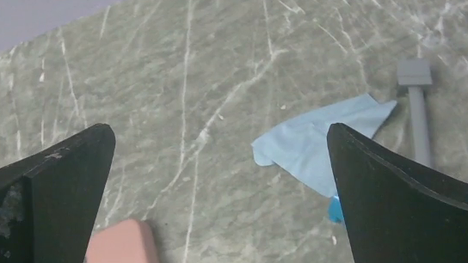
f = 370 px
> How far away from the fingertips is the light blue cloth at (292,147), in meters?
0.279 meters
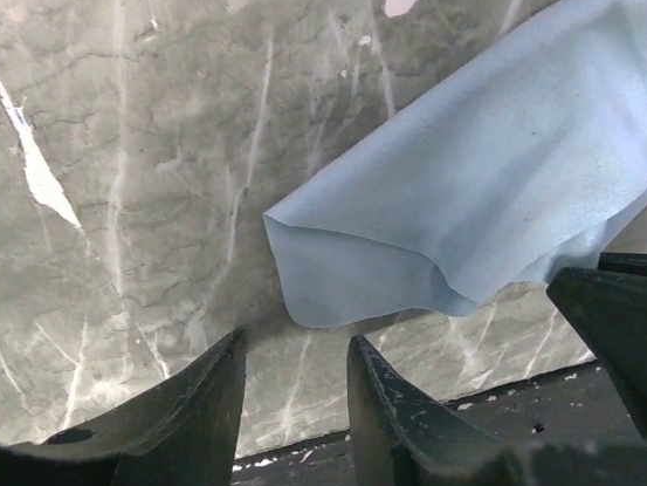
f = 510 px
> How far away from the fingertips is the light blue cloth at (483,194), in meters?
0.066 meters
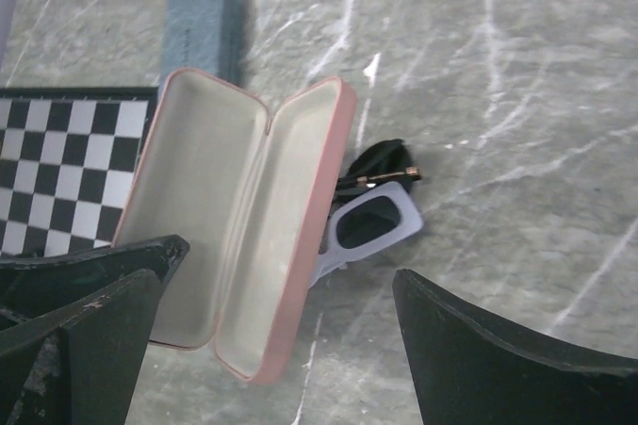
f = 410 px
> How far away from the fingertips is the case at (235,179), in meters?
0.130 meters
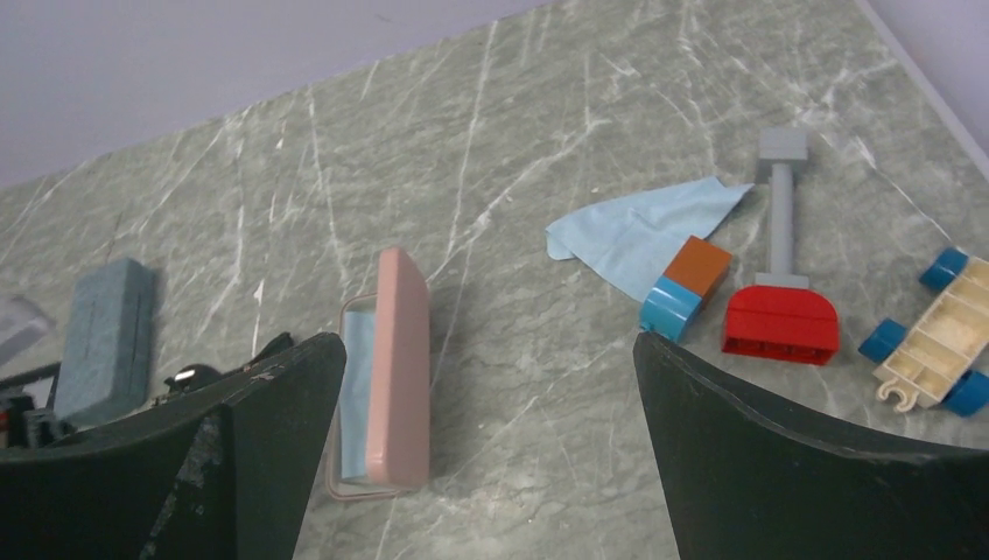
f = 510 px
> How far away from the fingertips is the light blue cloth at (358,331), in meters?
0.302 meters
